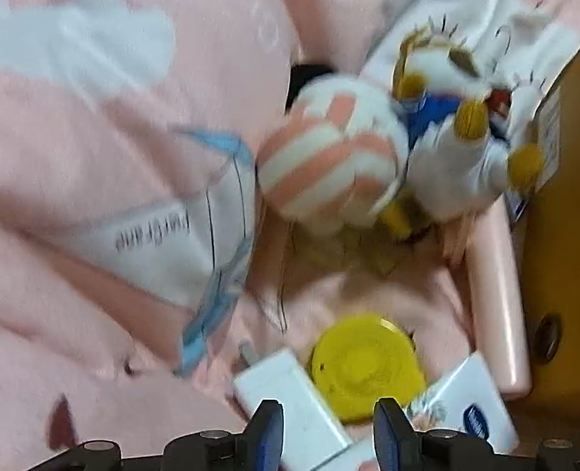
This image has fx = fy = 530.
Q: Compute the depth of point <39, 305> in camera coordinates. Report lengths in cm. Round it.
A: Roughly 13 centimetres from the viewpoint.
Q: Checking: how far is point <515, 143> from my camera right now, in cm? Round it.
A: The depth is 34 centimetres.
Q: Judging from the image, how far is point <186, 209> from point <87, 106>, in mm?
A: ~54 millimetres
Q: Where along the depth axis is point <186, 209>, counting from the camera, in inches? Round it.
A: It's 8 inches away.
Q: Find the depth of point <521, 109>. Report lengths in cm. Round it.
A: Roughly 34 centimetres from the viewpoint.
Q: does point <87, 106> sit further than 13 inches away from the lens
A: No
